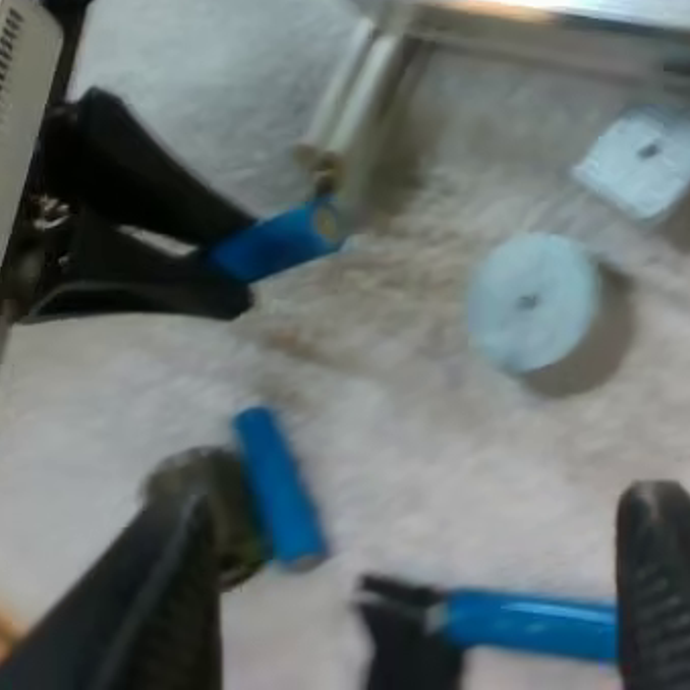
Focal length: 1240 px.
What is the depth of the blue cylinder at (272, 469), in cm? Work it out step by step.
Physical size ≈ 6.6 cm
Opposite edges: (251, 408), (308, 569)
Size in the image = √((308 − 251)² + (569 − 408)²) = 171 px
Distance from the camera = focal length × physical size / size in the image = 1240 × 6.6 / 171 = 47.9 cm
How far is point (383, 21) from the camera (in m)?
0.499
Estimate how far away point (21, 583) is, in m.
0.540
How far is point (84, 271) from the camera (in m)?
0.360
